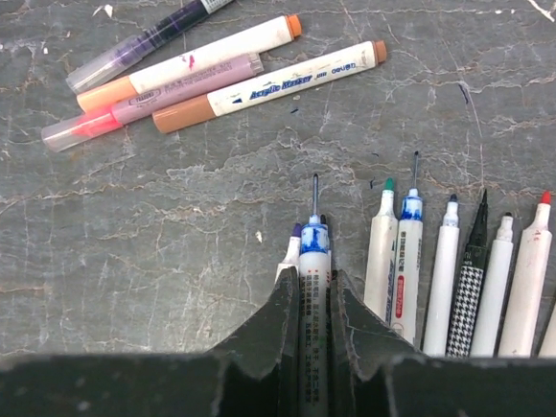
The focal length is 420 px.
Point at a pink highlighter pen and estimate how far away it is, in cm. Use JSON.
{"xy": [86, 127], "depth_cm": 21.1}
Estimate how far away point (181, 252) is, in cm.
20.7
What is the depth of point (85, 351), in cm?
20.3
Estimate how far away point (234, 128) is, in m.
0.215
